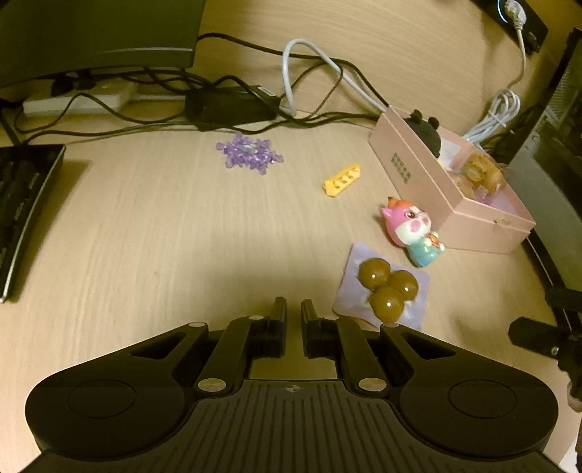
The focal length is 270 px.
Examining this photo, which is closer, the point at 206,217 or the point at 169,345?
the point at 169,345

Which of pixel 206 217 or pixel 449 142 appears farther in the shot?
pixel 449 142

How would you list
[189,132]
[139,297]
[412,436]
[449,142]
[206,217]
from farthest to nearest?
[449,142] > [189,132] > [206,217] > [139,297] > [412,436]

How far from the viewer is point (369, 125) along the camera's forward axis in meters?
0.41

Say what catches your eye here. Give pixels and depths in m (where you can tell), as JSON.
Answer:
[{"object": "pink cat toy", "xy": [411, 229], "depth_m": 0.221}, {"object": "keyboard", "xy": [18, 203]}, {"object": "black power adapter", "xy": [232, 105], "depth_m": 0.284}, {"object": "yellow brick", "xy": [342, 179], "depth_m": 0.282}]

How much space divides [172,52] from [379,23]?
28.3cm

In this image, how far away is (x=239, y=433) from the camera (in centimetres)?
4.4

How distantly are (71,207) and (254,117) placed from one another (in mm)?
232

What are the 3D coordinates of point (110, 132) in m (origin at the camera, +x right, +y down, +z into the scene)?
(-0.194, -0.113, 0.235)

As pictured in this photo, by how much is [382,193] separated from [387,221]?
73 mm

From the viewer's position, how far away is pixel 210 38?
276 millimetres

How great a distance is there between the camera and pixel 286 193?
0.25 metres

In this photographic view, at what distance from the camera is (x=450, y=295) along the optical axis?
22.6 cm

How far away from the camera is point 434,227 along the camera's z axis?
249 millimetres

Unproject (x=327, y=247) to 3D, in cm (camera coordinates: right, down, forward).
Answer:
(3.0, 0.8, 22.1)

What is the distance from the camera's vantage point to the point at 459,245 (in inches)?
10.58

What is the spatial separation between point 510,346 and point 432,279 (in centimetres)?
13.1

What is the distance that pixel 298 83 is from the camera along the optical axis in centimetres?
34.8
